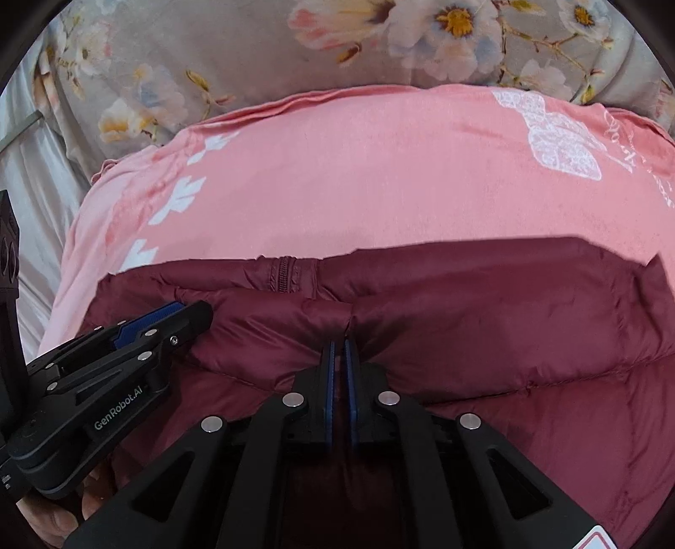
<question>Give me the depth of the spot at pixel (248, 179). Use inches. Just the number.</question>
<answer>12.6</answer>
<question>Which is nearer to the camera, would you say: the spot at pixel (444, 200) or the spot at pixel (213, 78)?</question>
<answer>spot at pixel (444, 200)</answer>
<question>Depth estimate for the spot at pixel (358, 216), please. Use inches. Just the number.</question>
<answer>8.9</answer>
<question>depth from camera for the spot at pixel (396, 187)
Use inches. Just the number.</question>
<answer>9.1</answer>
